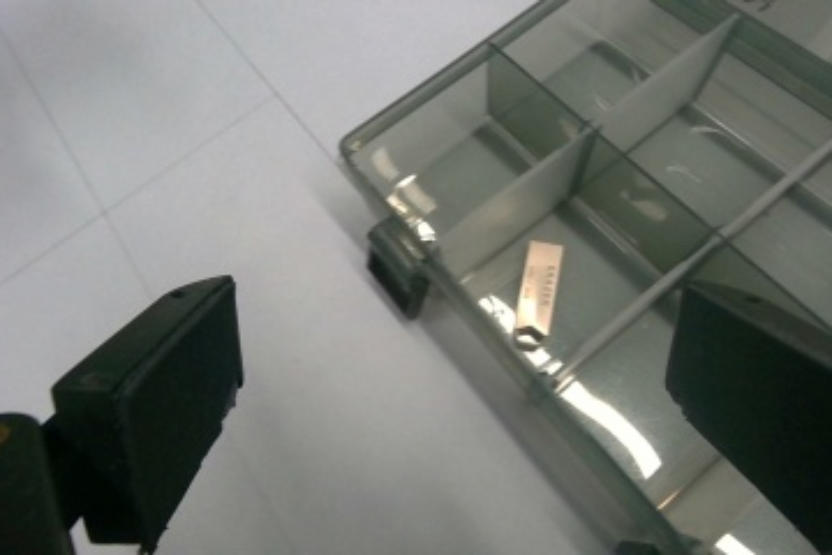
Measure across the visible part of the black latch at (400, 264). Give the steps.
True span ~ 2.7 cm
Edges: (372, 227), (424, 295)
Apparent span = sqrt((424 - 372)**2 + (295 - 227)**2) = 86 px
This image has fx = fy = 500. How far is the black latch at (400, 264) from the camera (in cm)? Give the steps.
Depth = focal length * true span / apparent span = 500 * 2.7 / 86 = 15.7 cm
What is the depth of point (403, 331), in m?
0.181
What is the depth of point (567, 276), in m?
0.179
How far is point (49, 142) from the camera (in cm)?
23.6
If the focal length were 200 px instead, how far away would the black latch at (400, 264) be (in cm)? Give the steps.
Depth = focal length * true span / apparent span = 200 * 2.7 / 86 = 6.3 cm
